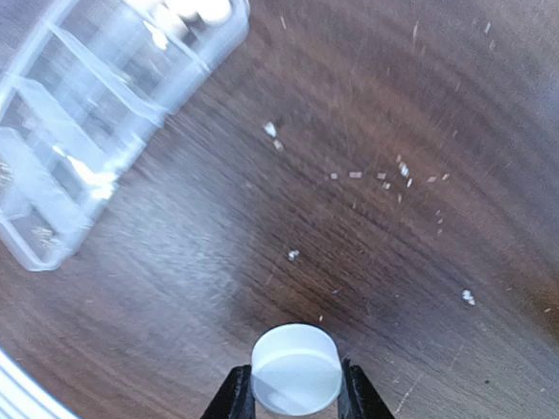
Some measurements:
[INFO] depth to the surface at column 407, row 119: 10.7 cm
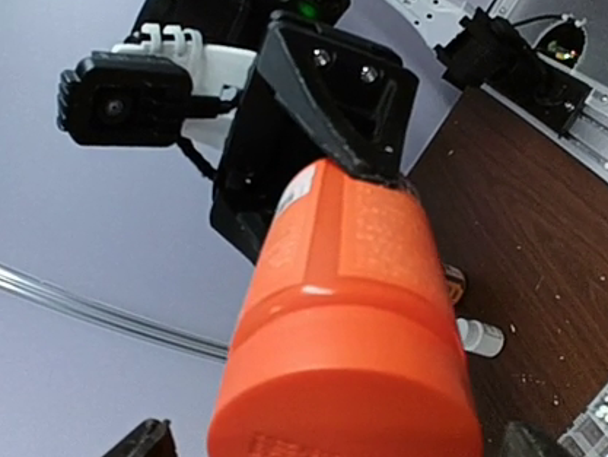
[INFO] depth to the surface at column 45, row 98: 70.2 cm
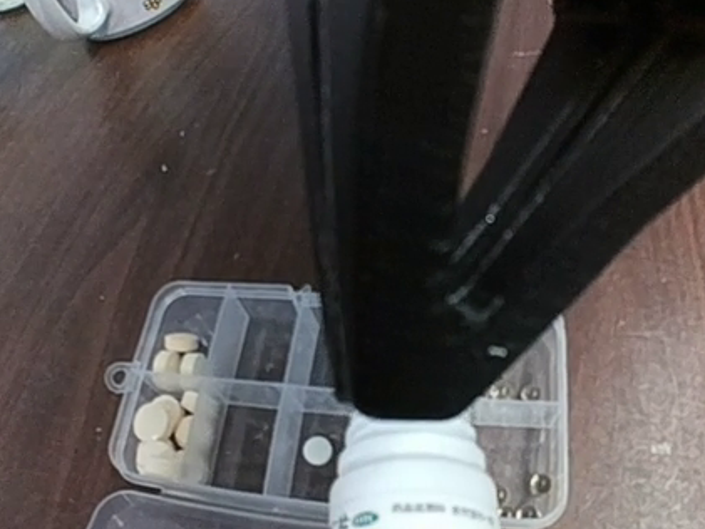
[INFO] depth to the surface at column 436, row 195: 4.9 cm
